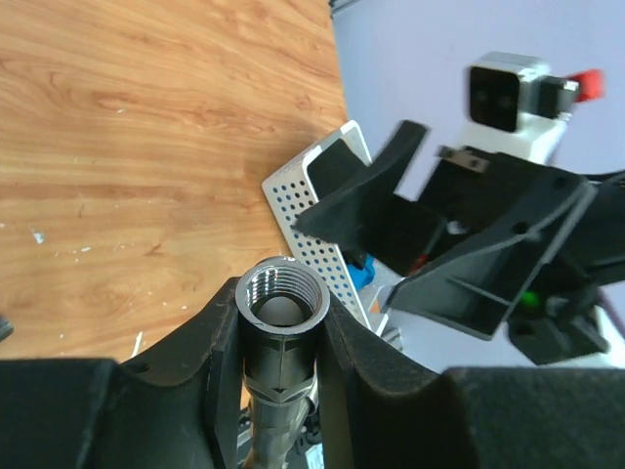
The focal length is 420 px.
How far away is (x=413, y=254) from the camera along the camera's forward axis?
0.291 metres

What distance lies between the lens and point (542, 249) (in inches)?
9.20

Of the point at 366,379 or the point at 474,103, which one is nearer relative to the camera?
the point at 366,379

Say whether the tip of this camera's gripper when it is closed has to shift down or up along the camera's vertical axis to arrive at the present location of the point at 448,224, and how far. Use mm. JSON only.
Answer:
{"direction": "up", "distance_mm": 27}

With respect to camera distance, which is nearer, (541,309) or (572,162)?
(541,309)

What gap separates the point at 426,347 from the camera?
0.891 metres

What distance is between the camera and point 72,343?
34.9 centimetres

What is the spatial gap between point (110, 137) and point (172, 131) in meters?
0.082

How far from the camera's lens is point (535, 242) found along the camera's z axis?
0.235m

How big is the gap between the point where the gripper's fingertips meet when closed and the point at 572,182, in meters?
0.171

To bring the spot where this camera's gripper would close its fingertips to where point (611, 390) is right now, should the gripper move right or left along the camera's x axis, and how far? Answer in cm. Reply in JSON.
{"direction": "right", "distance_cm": 3.5}

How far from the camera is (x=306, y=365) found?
123 mm

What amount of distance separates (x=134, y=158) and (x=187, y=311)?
17.3 centimetres

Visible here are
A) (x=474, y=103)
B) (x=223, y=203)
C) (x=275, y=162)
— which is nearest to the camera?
(x=474, y=103)

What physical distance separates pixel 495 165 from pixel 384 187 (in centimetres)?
7.0

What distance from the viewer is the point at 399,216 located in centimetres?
30.4

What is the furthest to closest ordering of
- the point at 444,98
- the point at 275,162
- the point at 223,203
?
the point at 444,98
the point at 275,162
the point at 223,203

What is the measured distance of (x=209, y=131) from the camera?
0.529 m

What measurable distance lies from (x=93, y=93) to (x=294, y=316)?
1.242 ft

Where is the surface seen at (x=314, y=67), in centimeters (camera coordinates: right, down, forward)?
(0.3, -30.8, 78.4)

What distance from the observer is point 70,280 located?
355 mm

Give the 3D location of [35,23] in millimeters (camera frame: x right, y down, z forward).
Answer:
(-249, -190, 361)

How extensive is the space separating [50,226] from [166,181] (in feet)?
0.455

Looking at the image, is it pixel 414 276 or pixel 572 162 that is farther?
pixel 572 162

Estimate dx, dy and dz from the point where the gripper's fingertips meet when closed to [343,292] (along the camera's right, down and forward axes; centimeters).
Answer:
(5.4, 6.4, 46.8)

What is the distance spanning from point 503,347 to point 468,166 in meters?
0.640

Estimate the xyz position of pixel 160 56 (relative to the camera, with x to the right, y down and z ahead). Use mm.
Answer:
(-177, -207, 478)
